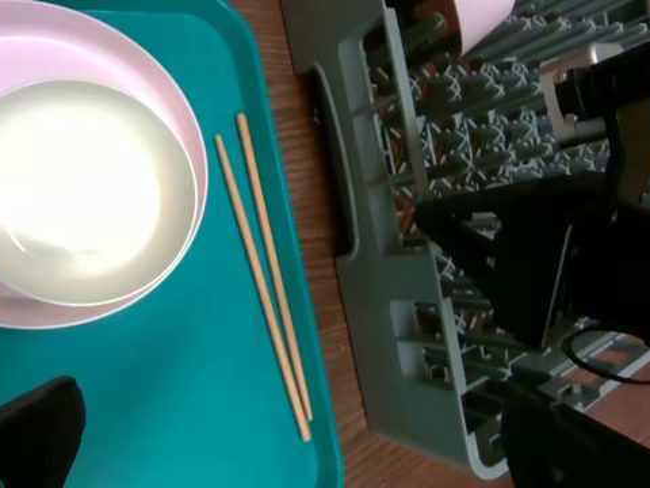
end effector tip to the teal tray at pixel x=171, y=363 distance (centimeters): 21.9
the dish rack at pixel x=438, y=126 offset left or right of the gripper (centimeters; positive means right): +13.7
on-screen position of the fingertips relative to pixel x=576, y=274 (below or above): below
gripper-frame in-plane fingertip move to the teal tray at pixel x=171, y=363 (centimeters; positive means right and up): (-8.1, -12.8)
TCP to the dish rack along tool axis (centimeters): 35.3
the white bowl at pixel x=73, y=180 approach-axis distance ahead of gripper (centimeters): 18.5
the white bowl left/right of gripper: left
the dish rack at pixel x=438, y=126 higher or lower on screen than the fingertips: higher
